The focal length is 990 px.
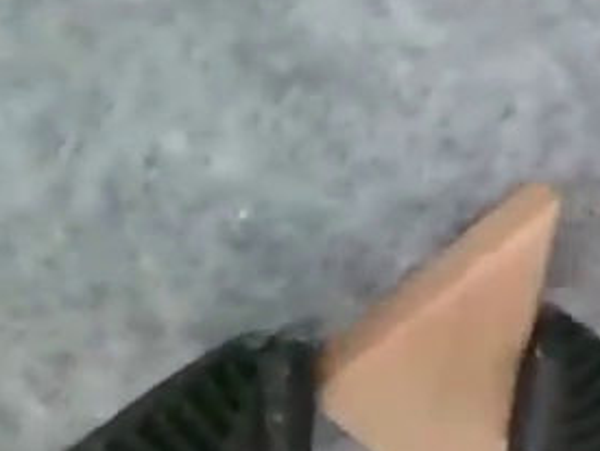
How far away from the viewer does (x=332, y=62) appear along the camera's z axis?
112 mm

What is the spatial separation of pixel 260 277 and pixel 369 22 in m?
0.035

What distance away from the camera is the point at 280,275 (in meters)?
0.126

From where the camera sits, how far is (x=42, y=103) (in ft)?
0.365

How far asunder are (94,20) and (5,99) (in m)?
0.014

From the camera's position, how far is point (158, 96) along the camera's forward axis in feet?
0.368

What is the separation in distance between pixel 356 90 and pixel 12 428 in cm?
6.3

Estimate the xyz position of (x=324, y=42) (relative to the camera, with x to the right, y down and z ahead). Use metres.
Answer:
(0.003, -0.021, 0.111)

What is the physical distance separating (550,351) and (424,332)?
0.016 meters

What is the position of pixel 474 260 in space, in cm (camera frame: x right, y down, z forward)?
(2.2, 0.4, 12.2)

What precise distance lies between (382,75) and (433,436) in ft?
0.166

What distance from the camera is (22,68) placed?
0.358 ft

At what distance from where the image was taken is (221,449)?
10.2 cm

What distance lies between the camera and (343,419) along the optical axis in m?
0.132

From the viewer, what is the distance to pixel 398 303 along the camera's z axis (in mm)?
128

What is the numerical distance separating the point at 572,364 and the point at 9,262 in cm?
6.8

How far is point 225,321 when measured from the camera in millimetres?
128

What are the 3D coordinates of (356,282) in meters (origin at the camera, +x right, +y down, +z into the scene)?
(0.007, 0.007, 0.127)
